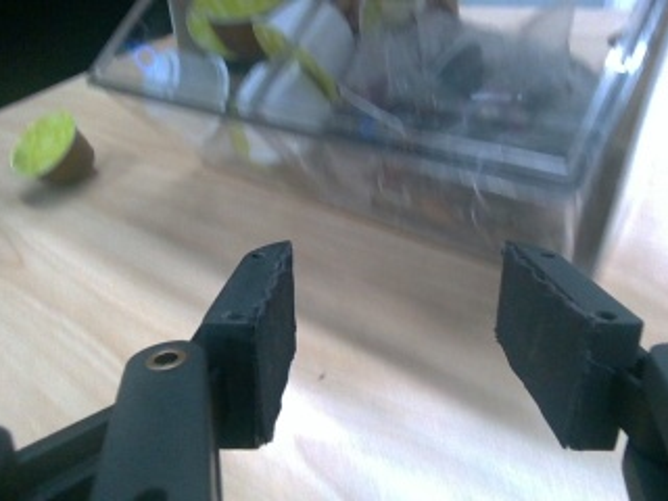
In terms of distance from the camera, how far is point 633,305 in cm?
17.7

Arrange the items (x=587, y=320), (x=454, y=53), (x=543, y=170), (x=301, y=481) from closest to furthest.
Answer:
(x=587, y=320) < (x=543, y=170) < (x=301, y=481) < (x=454, y=53)

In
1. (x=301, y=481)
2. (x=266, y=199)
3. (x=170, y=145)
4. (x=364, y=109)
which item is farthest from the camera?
(x=170, y=145)

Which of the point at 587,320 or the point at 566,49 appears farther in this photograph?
the point at 566,49

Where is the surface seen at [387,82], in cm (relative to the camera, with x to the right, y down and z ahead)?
(2.3, -7.2, 19.2)

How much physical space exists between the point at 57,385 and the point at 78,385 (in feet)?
0.033

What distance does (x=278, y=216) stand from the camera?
0.266 m

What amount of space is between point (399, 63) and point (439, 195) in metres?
0.069

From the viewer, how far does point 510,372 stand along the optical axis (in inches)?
6.54

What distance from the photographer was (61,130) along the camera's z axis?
0.316 metres

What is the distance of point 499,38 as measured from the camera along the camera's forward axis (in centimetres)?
19.5

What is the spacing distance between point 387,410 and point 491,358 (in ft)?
0.149

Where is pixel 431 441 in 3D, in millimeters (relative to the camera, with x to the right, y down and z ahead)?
(33, 65, 153)

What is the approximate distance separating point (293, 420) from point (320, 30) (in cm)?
17.3

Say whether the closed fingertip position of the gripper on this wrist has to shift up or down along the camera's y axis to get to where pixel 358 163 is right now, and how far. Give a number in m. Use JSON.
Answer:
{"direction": "up", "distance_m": 0.043}

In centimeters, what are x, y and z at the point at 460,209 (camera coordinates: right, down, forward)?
(5.1, -1.6, 17.9)

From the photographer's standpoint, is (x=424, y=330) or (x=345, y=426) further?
(x=424, y=330)

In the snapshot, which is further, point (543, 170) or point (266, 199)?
point (266, 199)

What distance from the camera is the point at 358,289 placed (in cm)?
21.1

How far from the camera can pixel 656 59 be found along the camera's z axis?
13.8 cm

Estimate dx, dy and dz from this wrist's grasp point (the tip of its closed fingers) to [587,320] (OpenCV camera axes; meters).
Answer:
(0.025, 0.005, -0.042)

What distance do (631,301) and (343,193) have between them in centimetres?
13.9

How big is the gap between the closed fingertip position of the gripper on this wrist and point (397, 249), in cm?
11.6

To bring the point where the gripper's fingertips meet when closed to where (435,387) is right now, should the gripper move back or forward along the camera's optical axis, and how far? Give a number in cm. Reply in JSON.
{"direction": "forward", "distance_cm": 5.6}

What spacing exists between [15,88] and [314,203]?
1.829 feet

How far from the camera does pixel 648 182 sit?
0.753 feet

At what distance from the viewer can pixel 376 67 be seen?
0.203 meters
